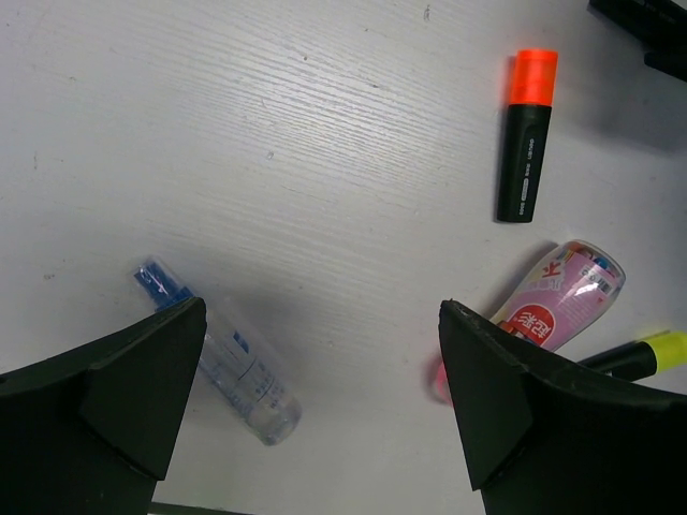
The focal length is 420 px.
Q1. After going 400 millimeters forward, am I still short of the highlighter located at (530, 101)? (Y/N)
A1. N

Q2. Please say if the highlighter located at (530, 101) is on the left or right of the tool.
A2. right

